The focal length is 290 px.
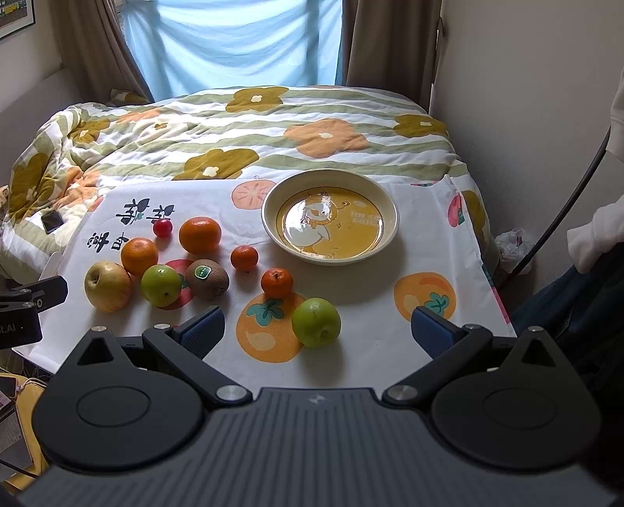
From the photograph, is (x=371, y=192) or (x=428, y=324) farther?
(x=371, y=192)

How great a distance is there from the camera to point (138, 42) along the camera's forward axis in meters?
1.197

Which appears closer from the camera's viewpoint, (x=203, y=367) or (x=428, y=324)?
(x=203, y=367)

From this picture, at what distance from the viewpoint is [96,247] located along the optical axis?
1.307 feet

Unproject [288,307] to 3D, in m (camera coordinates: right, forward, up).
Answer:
(-0.033, 0.348, -0.082)

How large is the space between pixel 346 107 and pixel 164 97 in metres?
1.193

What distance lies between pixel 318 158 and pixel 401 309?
64.8 cm

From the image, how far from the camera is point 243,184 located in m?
0.505

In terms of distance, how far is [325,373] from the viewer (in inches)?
11.51

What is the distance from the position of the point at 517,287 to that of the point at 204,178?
42.37 inches

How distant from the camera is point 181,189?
498 mm

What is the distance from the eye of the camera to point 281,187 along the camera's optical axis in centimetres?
45.5

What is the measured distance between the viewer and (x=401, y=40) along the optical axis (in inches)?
47.57

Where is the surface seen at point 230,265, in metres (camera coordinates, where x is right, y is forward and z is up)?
(-0.117, 0.387, -0.035)

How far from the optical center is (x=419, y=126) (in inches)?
40.30

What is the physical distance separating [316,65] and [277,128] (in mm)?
772

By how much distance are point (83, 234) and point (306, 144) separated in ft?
2.365

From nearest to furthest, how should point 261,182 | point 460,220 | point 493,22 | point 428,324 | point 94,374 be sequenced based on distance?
point 94,374 → point 428,324 → point 460,220 → point 261,182 → point 493,22

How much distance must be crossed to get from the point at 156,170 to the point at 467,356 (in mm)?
1037

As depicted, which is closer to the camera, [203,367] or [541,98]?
[203,367]

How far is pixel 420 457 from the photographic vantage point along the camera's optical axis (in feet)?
0.123

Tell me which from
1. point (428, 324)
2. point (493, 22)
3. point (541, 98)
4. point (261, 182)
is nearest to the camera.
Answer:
point (428, 324)

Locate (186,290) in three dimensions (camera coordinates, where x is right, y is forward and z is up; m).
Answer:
(-0.172, 0.357, -0.068)
